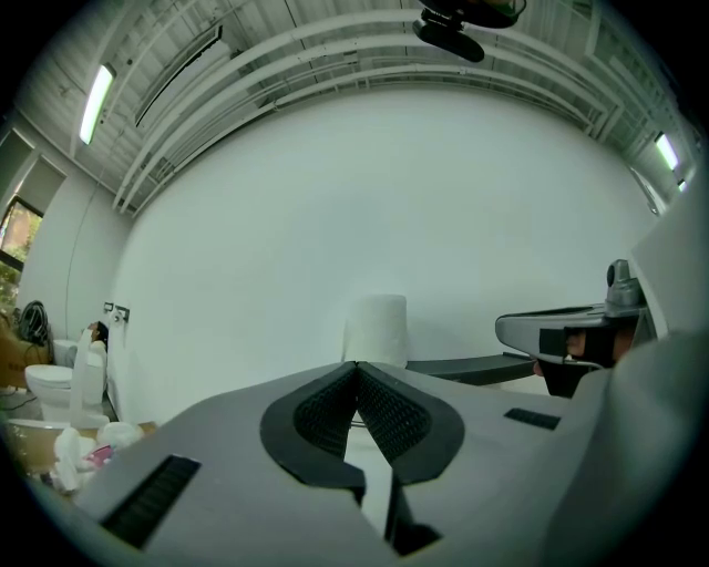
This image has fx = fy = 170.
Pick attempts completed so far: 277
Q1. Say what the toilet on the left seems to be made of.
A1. It seems to be made of glossy white ceramic.

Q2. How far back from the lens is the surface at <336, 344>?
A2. 316 millimetres

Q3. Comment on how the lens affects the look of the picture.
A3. The wide fisheye lens bends straight lines into curves and leaves the corners dark.

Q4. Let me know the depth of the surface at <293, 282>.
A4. 381 millimetres

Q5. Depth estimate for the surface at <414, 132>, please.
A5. 498 millimetres

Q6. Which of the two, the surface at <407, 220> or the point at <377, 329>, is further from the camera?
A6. the surface at <407, 220>

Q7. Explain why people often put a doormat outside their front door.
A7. A doormat lets people wipe dirt and moisture off their shoes before going inside.

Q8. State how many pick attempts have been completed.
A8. 277 pick attempts

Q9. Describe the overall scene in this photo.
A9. A gripper with dark, textured fingers points toward a plain white wall, with a white cylindrical object standing just beyond its tips. Another gripper-like device is held by a hand on the right, while a white toilet and a window are visible on the left. Pipes and light fixtures run along the ceiling above.

